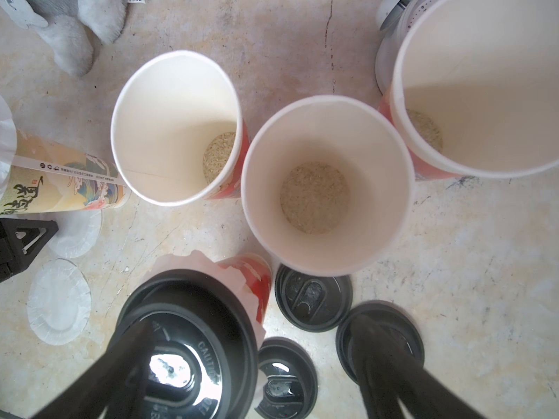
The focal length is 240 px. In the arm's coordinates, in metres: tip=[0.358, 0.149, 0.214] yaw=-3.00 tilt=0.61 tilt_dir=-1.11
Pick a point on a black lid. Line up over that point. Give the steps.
Black lid: at (314, 300)
Going straight down, the gripper lands at: (285, 269)
Gap right in the picture ≈ 0.031 m
Gap up in the picture ≈ -0.031 m
Picture right, in the arm's axes = (cos(yaw), sin(yaw)) = (cos(-3.00), sin(-3.00)) = (-0.990, -0.141)
Picture up, in the arm's axes = (-sin(yaw), cos(yaw)) = (0.141, -0.990)
Move = gap right × picture right + gap up × picture up = 0.031 × (-0.990, -0.141) + (-0.031) × (0.141, -0.990) = (-0.035, 0.026) m
Goal = tip + move = (0.358, 0.149) + (-0.035, 0.026) = (0.323, 0.175) m
Distance to move = √((-0.035)² + 0.026²) = 0.044 m
Lined up before the move (within 0.02 m)? 0.044 ≥ 0.02, so no
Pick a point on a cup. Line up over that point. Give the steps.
Cup: at (176, 107)
Going straight down, the gripper lands at: (285, 269)
Gap right in the picture ≈ -0.075 m
Gap up in the picture ≈ 0.133 m
Picture right, in the arm's axes = (cos(yaw), sin(yaw)) = (cos(-3.00), sin(-3.00)) = (-0.990, -0.141)
Picture up, in the arm's axes = (-sin(yaw), cos(yaw)) = (0.141, -0.990)
Move = gap right × picture right + gap up × picture up = -0.075 × (-0.990, -0.141) + 0.133 × (0.141, -0.990) = (0.093, -0.121) m
Goal = tip + move = (0.358, 0.149) + (0.093, -0.121) = (0.451, 0.028) m
Distance to move = √(0.093² + (-0.121)²) = 0.153 m
Lined up before the move (within 0.02 m)? 0.153 ≥ 0.02, so no
